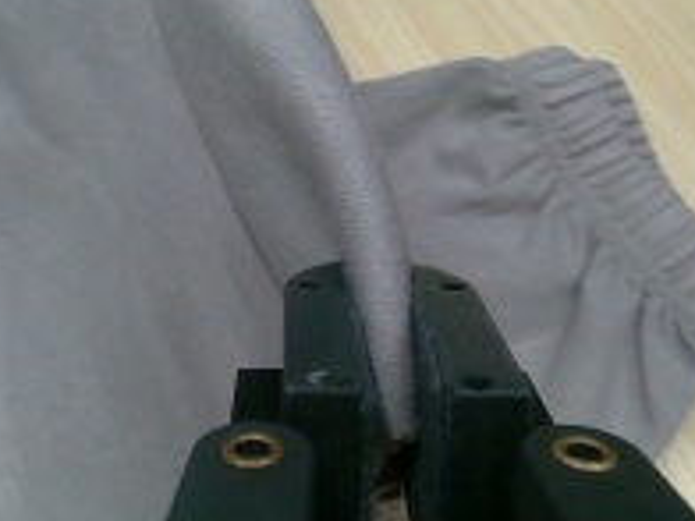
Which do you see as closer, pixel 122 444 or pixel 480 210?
pixel 122 444

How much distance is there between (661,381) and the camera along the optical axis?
0.252m

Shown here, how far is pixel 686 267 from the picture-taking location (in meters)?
0.274

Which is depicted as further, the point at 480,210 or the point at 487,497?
the point at 480,210

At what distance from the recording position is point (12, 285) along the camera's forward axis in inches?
8.73

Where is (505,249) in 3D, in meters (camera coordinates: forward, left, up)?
(0.271, -0.054, 0.004)

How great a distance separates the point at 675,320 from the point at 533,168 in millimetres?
72

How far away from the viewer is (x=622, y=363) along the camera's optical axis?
9.94 inches

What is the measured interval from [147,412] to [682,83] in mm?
271

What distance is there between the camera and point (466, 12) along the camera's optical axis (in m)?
0.353

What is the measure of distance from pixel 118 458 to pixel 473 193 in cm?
15.2

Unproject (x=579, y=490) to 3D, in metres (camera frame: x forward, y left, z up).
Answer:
(0.066, -0.019, -0.019)

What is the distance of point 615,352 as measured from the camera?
0.833ft

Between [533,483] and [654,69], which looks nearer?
[533,483]

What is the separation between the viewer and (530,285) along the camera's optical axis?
10.39 inches

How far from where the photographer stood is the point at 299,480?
0.066 metres

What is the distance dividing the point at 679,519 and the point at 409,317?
0.043 meters
